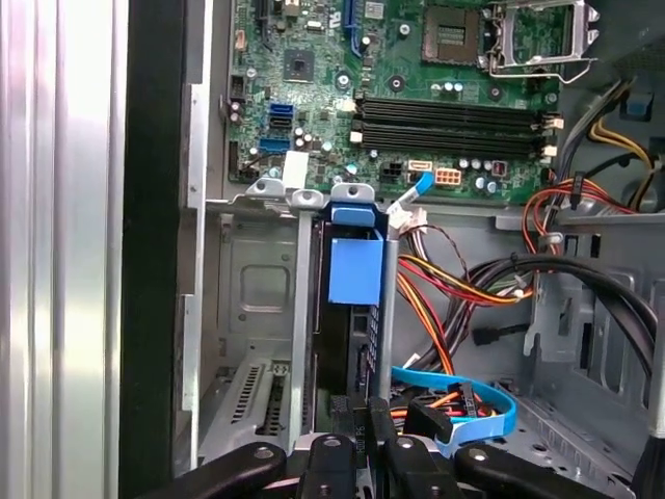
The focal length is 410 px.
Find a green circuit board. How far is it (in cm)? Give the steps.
Location: (303, 33)
Edge pixels: (243, 94), (556, 103)
Span in the image = sqrt((556 - 243)^2 + (103 - 94)^2) = 313 px
Actual span: about 23.1 cm
Depth = focal length * actual span / span in the image = 410 * 23.1 / 313 = 30.3 cm
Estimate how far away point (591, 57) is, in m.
0.281
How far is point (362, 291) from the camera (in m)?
0.165
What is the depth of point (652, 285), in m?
0.216
